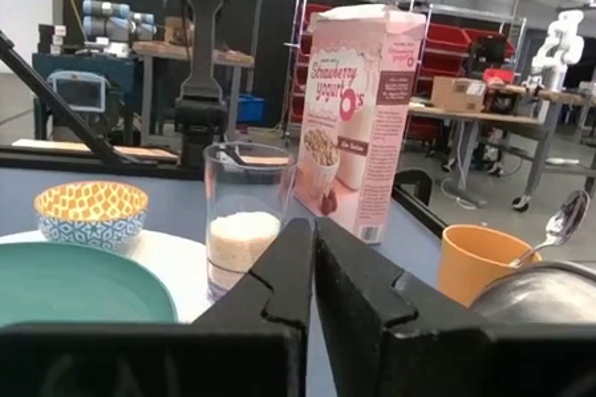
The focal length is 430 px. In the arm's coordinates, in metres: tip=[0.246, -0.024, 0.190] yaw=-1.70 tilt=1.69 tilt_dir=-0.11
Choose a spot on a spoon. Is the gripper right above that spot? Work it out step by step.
Spoon: at (564, 225)
Going straight down, the gripper lands: below the picture
Error right in the picture ~ 0.241 m
Error up in the picture ~ 0.227 m
Picture right, in the arm's axes = (cos(yaw), sin(yaw)) = (cos(-1.70), sin(-1.70)) = (-0.129, -0.992)
Picture up, in the arm's axes = (-sin(yaw), cos(yaw)) = (0.992, -0.129)
Move = error right * picture right + error up * picture up = 0.241 * (-0.129, -0.992) + 0.227 * (0.992, -0.129) = (0.194, -0.268) m
Target = tip + move = (0.246, -0.024) + (0.194, -0.268) = (0.440, -0.292) m
Distance to move = sqrt(0.194**2 + (-0.268)**2) = 0.331 m
Lined up (within 0.02 m)? 0.331 >= 0.02, so no
